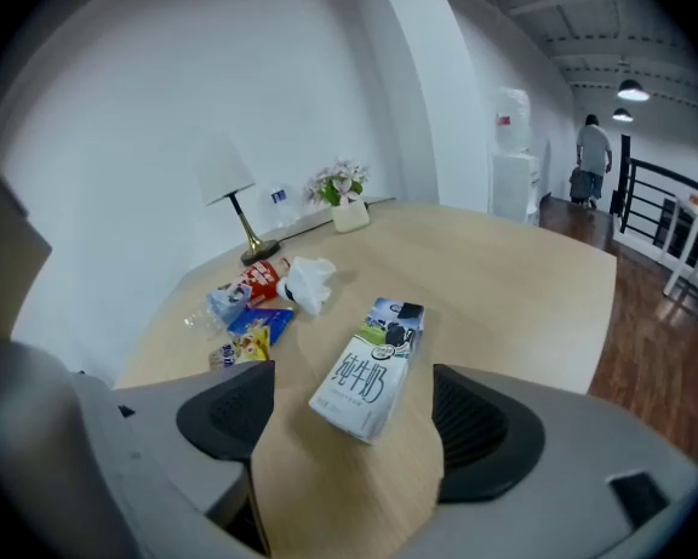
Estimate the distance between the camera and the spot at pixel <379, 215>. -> 553 millimeters
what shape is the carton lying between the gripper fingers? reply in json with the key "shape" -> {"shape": "rectangular box"}
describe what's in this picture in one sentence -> a gripper reaches toward a milk carton on a light wooden table that also holds snack packets, a bottle with a red label, a lamp and a potted plant, while a person stands in the background near a railing.
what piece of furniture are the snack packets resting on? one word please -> table
